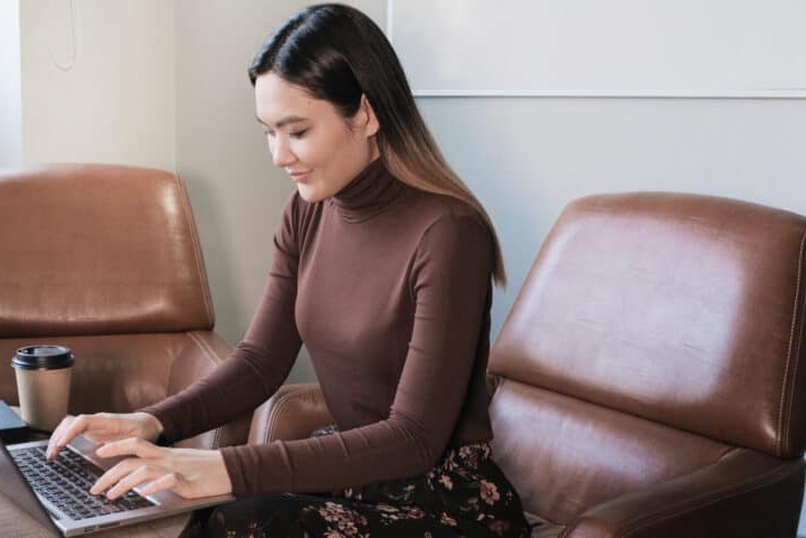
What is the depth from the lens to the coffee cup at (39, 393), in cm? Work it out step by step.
Opposite edges: (42, 344), (43, 431)
Physical span parallel to the image plane ~ 12.8 cm
Apparent span = sqrt((43 - 42)**2 + (431 - 344)**2) = 87 px
Focal length ~ 1090 px
Distance from the camera = focal length * physical span / apparent span = 1090 * 12.8 / 87 = 160.4 cm
